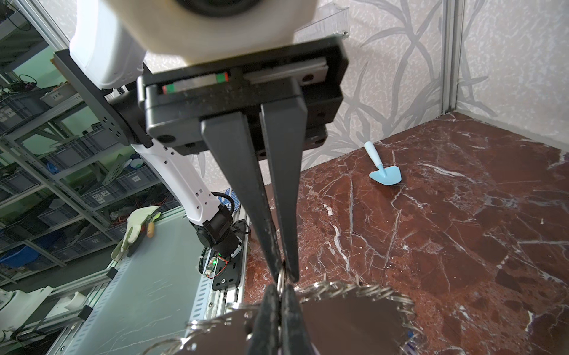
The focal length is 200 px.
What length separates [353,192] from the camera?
0.540 meters

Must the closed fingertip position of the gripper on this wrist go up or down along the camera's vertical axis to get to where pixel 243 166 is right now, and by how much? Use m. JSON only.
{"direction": "up", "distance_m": 0.055}

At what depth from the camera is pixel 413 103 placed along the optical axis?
27.10 inches

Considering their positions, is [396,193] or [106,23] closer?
[106,23]

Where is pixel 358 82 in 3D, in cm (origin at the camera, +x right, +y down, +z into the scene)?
(26.5, -29.3, 65.0)

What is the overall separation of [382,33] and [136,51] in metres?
0.646

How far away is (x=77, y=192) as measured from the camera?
2227mm

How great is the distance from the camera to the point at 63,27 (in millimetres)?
541

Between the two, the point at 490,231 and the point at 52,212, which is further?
the point at 52,212

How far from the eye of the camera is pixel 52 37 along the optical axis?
53.7 cm

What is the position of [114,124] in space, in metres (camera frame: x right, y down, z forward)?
(-0.232, -0.073, 0.287)

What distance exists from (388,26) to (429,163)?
0.388 metres

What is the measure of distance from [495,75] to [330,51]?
0.713 metres

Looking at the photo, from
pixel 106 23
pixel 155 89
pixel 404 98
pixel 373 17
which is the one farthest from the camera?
pixel 404 98

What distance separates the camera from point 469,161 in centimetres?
47.0

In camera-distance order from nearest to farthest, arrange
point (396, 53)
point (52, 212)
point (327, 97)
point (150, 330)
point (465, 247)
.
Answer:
point (327, 97), point (465, 247), point (150, 330), point (396, 53), point (52, 212)

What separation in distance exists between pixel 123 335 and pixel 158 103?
0.633 m

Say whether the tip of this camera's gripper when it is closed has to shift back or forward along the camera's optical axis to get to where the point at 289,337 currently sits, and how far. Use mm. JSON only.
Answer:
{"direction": "back", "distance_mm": 31}

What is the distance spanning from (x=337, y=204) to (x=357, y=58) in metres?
0.428

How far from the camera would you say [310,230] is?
1.647ft

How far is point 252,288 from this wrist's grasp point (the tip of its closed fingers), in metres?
0.393

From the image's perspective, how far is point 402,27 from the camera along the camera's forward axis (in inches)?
22.81

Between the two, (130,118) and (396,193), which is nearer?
(130,118)

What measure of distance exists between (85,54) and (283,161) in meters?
0.293

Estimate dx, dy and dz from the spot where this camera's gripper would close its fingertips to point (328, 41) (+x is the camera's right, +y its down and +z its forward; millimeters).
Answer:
(26, -113, 2)

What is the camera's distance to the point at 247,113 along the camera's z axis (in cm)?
9.2

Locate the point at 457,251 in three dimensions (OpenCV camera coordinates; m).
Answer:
(0.307, 0.116, 0.340)
